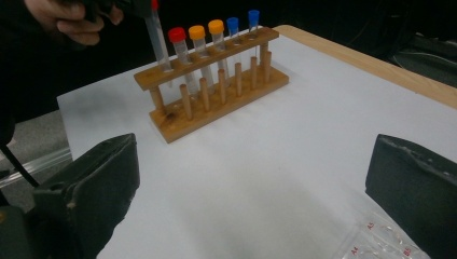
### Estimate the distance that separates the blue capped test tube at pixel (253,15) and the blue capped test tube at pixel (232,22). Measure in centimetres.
4.0

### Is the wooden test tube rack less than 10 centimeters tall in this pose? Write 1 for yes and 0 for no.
1

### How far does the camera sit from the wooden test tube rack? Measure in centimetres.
35.2

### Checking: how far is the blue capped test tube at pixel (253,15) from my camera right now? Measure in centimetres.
35.4

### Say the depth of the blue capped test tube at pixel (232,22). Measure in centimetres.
34.0

